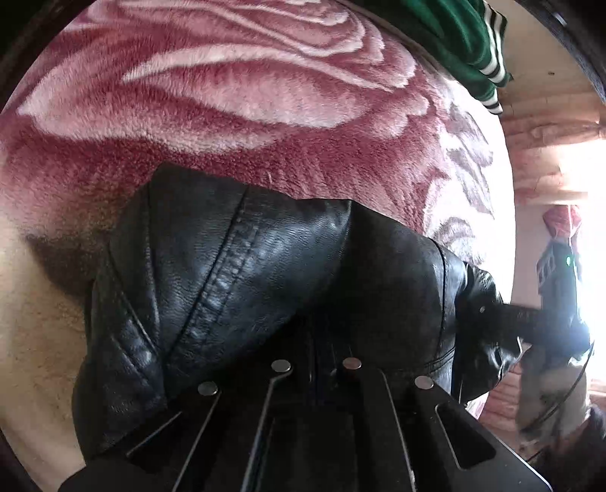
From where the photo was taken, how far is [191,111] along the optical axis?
10.0 cm

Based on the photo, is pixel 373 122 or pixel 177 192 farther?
pixel 373 122

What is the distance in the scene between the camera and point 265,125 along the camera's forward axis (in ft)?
0.392

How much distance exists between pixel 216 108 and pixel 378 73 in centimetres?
16.5

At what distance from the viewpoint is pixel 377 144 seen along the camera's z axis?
0.161m

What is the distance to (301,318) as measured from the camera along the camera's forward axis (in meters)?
0.105

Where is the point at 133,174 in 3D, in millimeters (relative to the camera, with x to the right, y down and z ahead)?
(-89, -43, 90)

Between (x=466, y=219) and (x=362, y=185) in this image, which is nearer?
(x=362, y=185)

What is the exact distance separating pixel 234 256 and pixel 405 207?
0.151 m

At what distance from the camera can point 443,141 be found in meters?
0.215

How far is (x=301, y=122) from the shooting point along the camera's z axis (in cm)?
13.0

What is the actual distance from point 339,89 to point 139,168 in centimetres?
14.9

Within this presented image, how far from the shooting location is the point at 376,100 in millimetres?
160

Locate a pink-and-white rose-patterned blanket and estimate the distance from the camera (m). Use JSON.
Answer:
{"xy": [227, 94], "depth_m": 0.107}

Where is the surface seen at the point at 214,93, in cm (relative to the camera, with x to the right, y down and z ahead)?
(-5.3, -9.6, 10.4)

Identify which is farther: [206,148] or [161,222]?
[206,148]

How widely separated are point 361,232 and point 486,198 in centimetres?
33.9

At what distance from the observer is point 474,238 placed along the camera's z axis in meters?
0.255

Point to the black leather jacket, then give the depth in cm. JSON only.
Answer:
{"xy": [235, 273], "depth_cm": 7.8}
